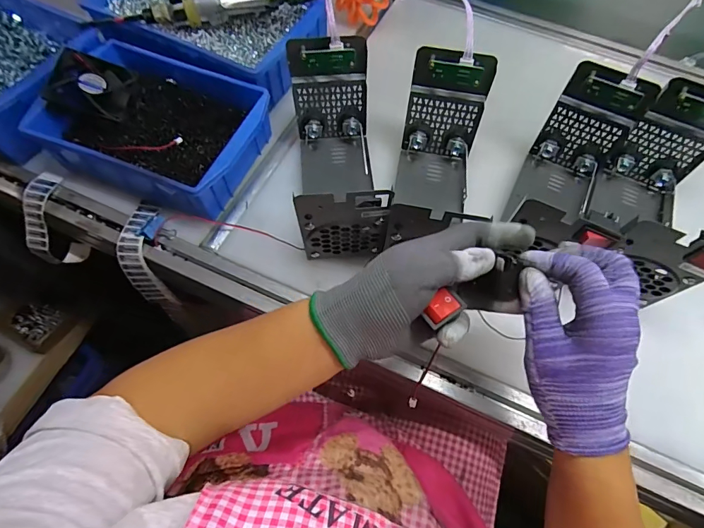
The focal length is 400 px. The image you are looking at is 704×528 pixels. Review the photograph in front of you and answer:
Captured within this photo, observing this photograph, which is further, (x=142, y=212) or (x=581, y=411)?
(x=142, y=212)

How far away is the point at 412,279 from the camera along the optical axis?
0.886 feet

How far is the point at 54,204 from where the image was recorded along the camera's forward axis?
0.52 meters

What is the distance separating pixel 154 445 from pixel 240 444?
209 millimetres

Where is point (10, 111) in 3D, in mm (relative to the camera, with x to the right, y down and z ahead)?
(-398, -179, 490)

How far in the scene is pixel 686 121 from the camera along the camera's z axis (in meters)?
0.45

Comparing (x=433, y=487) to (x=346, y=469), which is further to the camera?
(x=433, y=487)

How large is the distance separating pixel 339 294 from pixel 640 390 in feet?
1.38

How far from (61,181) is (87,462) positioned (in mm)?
423

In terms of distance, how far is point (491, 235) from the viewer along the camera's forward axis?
307mm

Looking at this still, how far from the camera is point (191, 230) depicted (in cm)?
52.2

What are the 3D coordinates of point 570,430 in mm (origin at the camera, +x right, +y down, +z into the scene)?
(152, 115, 271)

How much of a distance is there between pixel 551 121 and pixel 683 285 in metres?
0.25

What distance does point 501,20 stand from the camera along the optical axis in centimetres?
69.0

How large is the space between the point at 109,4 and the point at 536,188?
0.64m

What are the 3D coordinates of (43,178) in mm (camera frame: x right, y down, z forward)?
(-394, -110, 535)

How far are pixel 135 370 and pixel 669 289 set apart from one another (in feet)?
1.68

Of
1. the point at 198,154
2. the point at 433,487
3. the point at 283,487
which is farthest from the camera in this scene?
the point at 198,154

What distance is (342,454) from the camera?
39.6 cm

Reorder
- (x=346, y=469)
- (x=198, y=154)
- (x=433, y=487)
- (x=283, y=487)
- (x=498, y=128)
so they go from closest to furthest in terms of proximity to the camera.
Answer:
(x=283, y=487) → (x=346, y=469) → (x=433, y=487) → (x=198, y=154) → (x=498, y=128)

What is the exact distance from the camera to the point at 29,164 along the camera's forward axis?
21.61 inches

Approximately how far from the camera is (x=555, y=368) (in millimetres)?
268

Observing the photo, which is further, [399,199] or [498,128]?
[498,128]
